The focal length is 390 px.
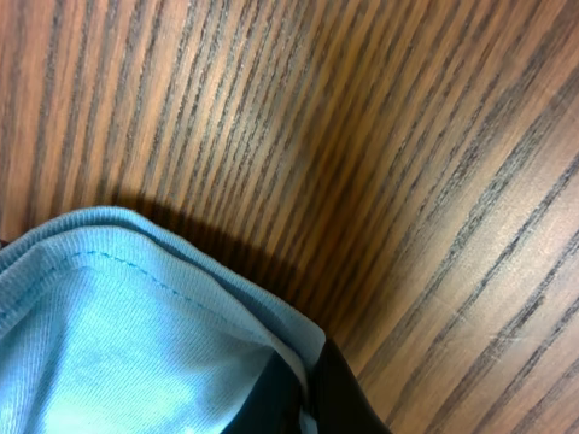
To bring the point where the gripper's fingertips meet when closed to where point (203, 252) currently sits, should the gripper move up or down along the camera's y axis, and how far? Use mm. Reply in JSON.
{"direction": "up", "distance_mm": 26}

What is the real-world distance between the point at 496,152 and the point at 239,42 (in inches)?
2.10

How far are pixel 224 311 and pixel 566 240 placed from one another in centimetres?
7.5

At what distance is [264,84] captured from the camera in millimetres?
76

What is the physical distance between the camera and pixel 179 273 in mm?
88

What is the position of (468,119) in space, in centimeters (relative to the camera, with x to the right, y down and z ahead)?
(3.4, -1.8, 7.2)

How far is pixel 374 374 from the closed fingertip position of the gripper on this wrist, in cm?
1.7

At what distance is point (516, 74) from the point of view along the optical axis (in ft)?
0.22

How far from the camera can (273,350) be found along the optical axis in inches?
3.62

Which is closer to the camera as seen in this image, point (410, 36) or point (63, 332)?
point (410, 36)

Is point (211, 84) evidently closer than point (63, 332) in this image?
Yes

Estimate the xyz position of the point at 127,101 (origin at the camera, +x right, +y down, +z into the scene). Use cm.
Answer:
(-3.2, -2.3, 7.9)

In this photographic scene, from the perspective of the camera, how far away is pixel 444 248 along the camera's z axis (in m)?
0.08

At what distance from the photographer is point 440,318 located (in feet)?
0.29

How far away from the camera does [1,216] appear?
9.3 cm

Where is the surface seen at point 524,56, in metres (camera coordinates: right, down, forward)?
(0.042, -0.029, 0.067)

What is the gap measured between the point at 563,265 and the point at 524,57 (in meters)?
0.04

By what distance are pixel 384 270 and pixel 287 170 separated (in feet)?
0.10

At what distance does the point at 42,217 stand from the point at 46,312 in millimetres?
23

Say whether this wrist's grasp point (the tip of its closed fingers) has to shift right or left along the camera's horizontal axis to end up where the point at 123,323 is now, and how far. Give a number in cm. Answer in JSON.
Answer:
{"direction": "left", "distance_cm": 4.3}

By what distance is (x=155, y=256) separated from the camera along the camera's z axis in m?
0.09

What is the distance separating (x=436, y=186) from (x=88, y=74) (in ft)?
0.24

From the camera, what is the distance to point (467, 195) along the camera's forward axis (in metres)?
0.08

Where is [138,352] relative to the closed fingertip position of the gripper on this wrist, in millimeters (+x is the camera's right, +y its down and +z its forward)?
(-41, -2, 1)
